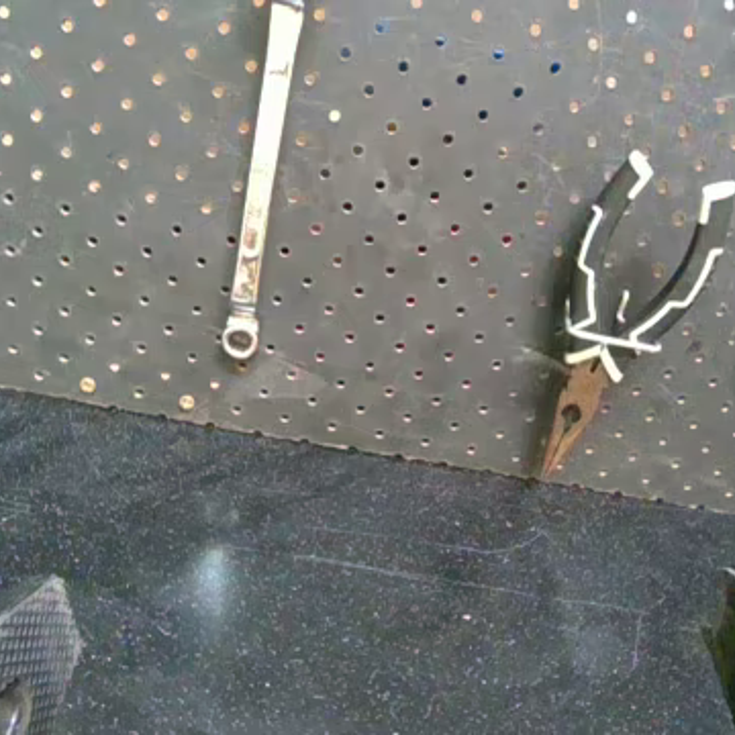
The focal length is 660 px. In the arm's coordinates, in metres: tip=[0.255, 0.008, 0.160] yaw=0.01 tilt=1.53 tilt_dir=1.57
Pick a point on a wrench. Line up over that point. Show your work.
Wrench: at (258, 186)
Where the gripper would land: below the image
Error right in the image ≈ -0.068 m
Error up in the image ≈ 0.231 m
Image right, in the arm's axes = (cos(yaw), sin(yaw)) = (cos(0.01), sin(0.01)) = (1.000, 0.010)
Image up, in the arm's axes = (-sin(yaw), cos(yaw)) = (-0.010, 1.000)
Move = error right * image right + error up * image up = -0.068 * (1.000, 0.010) + 0.231 * (-0.010, 1.000) = (-0.070, 0.230) m
Target = tip + move = (0.255, 0.008) + (-0.070, 0.230) = (0.185, 0.238) m
Distance to move = sqrt((-0.070)^2 + 0.230^2) = 0.240 m
Already lined up (within 0.02 m)? 0.240 >= 0.02, so no
